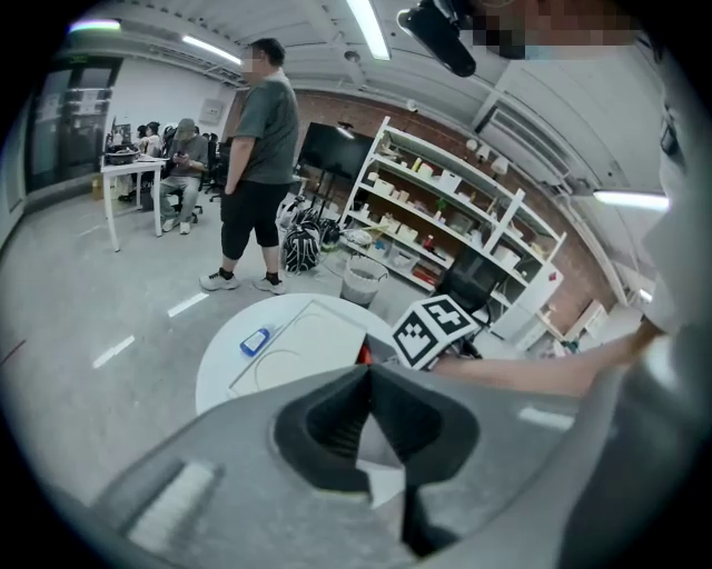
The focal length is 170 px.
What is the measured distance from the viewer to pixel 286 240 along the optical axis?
1.446 metres

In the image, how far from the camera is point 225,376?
218 mm

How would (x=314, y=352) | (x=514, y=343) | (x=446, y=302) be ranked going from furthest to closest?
(x=514, y=343), (x=314, y=352), (x=446, y=302)

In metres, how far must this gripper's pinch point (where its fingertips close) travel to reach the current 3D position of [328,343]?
0.198

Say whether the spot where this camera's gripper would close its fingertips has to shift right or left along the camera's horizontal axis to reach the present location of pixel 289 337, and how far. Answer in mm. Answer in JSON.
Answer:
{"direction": "left", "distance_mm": 129}

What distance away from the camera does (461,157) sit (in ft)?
6.225

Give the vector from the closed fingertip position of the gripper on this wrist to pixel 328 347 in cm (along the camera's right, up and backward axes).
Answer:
(-6.6, -5.9, -17.1)

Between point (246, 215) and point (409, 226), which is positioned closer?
point (246, 215)

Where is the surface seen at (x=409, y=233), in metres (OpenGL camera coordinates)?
(0.618, 0.639, -2.083)

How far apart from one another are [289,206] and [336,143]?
1.090m

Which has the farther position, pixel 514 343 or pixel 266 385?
pixel 514 343

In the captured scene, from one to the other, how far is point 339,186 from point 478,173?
6.668 feet

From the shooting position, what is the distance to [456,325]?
0.168 metres

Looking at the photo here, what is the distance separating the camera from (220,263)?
119.7cm

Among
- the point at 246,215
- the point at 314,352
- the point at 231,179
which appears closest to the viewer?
the point at 314,352

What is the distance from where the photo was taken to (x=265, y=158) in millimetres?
608

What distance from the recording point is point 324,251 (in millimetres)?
2119

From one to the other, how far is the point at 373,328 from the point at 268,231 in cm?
96.0

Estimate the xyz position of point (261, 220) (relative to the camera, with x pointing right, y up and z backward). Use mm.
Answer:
(-609, 383, -903)

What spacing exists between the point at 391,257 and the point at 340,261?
68.0 cm

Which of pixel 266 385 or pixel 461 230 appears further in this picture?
pixel 461 230

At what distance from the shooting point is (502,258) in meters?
1.881

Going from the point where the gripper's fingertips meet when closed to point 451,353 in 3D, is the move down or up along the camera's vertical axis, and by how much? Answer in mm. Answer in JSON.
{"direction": "down", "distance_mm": 30}

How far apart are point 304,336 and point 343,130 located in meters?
2.660

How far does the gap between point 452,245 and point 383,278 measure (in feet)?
5.388

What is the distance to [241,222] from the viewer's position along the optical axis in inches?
30.15

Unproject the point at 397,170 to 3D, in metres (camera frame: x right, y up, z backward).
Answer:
(0.460, 1.462, -1.917)
